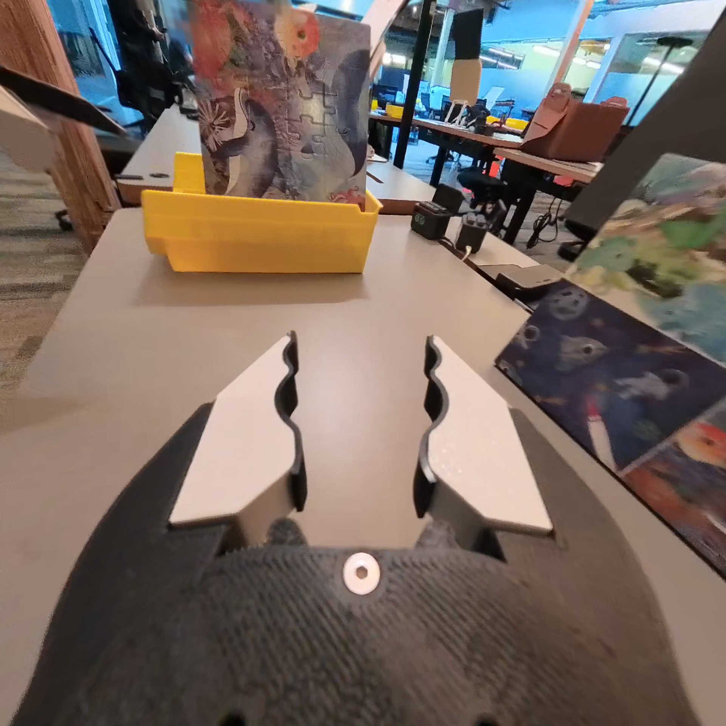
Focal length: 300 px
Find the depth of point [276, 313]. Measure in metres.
It's roughly 0.373 m from the lens.
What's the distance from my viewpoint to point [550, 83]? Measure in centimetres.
Somewhere near 493.6 cm.
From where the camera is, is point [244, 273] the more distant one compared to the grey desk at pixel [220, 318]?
Yes.
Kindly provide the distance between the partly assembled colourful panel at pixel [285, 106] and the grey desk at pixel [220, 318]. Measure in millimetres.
It's about 288 mm.
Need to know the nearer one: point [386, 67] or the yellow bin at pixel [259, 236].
Pretty sure it's the yellow bin at pixel [259, 236].
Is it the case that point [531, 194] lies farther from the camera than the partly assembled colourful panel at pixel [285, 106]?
Yes.
